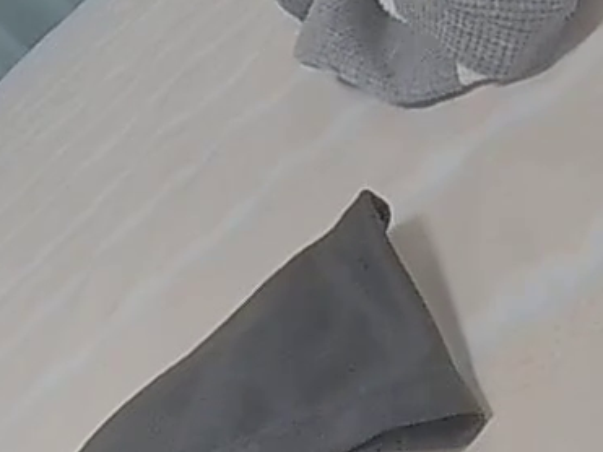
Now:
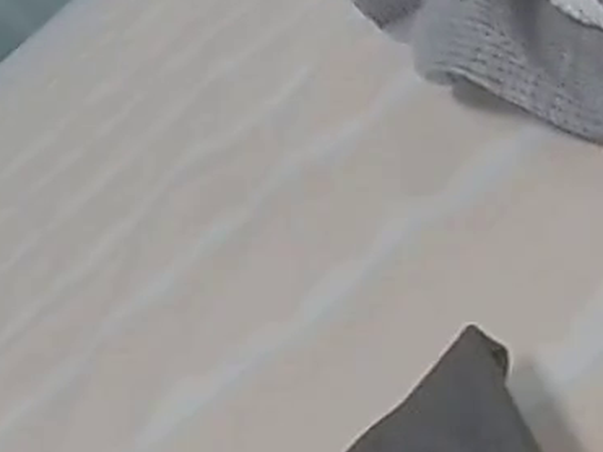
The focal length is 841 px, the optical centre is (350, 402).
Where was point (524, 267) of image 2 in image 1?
[341, 191]
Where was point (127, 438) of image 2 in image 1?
[103, 323]
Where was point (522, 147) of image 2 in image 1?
[361, 111]
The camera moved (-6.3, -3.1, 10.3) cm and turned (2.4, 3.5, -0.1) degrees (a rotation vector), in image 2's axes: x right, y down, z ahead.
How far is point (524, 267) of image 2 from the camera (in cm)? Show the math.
In image 1: (341, 191)
Lens distortion: small
Without the rotation = (341, 191) rotated by (-2.4, -3.5, 0.1) degrees = (290, 228)
Parallax in x = 290 - 524 = -234 px
Pixels from centre = 290 - 350 = -60 px
Depth = (focal length * move right - pixels from centre * move ahead) / parallax = (841 * (-6.3) - (-60) * 10.3) / (-234) = (-5298.3 - (-618)) / (-234) = -4680.3 / (-234) = 20.0 cm
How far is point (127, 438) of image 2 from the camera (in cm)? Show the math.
In image 1: (103, 323)
Lens distortion: small
Without the rotation = (103, 323) rotated by (-2.4, -3.5, 0.1) degrees = (47, 357)
Parallax in y = 357 - 438 = -81 px
Pixels from centre = 357 - 402 = -45 px
Depth = (focal length * move down - pixels from centre * move ahead) / parallax = (841 * (-3.1) - (-45) * 10.3) / (-81) = (-2607.1 - (-463.5)) / (-81) = -2143.6 / (-81) = 26.5 cm
